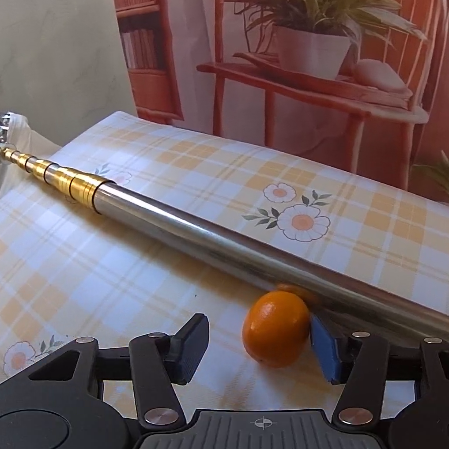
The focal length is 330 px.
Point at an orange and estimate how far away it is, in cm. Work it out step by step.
Pixel: (276, 328)
Edges: (260, 363), (293, 293)
Size in pixels = √((293 - 260)² + (363 - 293)²) = 77 px
Real size ≈ 4.0 cm
Distance = focal length × real size / size in pixels = 330 × 4.0 / 77 = 17.1 cm
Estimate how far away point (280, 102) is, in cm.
59.7
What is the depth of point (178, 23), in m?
0.563
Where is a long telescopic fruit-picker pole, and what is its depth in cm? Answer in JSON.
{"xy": [204, 236], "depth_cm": 20.8}
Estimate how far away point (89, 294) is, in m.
0.207
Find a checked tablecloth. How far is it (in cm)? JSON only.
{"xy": [54, 260], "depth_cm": 22.9}
